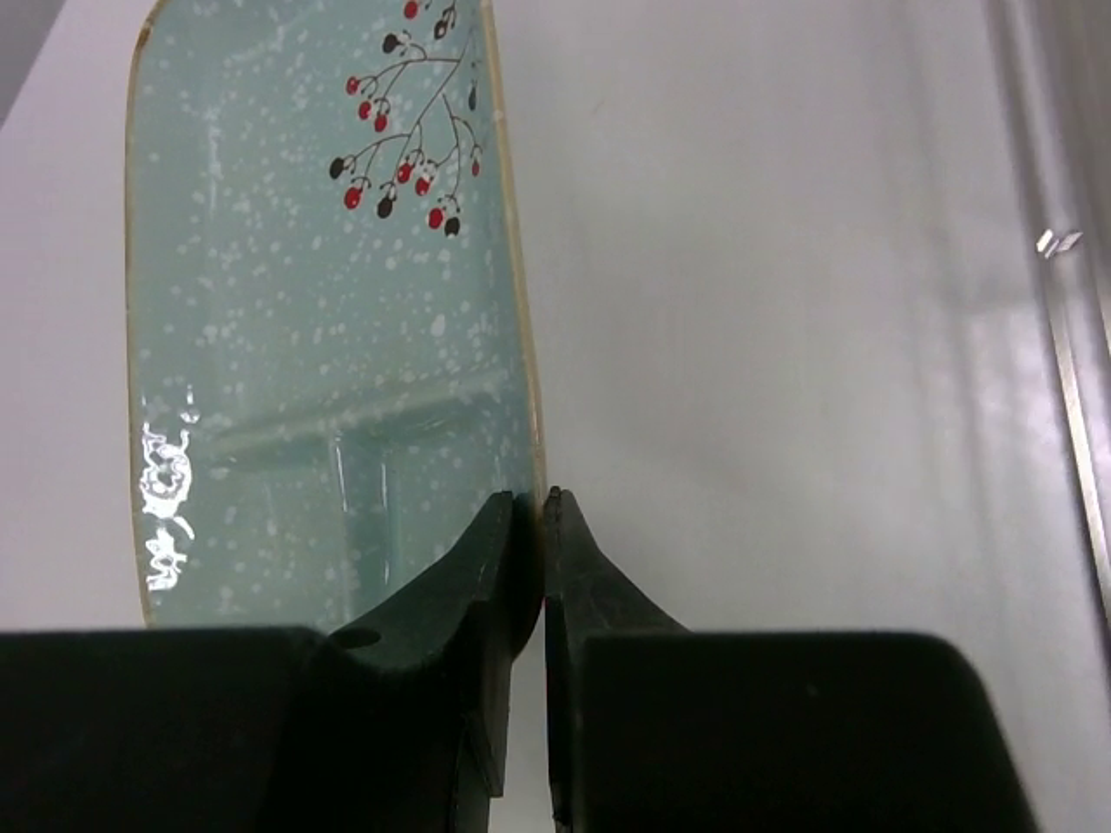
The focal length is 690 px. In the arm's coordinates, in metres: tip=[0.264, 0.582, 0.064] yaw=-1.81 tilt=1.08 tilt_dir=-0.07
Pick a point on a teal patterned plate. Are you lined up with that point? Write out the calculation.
Teal patterned plate: at (334, 377)
Spot straight below the gripper: (534, 510)
Offset right in the image ≈ -0.062 m
Offset up in the image ≈ 0.037 m
Image right, in the arm's axes = (cos(yaw), sin(yaw)) = (cos(-1.81), sin(-1.81)) = (-0.237, -0.972)
Image up, in the arm's axes = (-sin(yaw), cos(yaw)) = (0.972, -0.237)
Move = offset right × image right + offset up × image up = -0.062 × (-0.237, -0.972) + 0.037 × (0.972, -0.237) = (0.051, 0.051) m
New position = tip + move = (0.264, 0.582) + (0.051, 0.051) = (0.315, 0.633) m
Length of the move = √(0.051² + 0.051²) = 0.072 m
Lined up (within 0.02 m)? 0.072 ≥ 0.02, so no
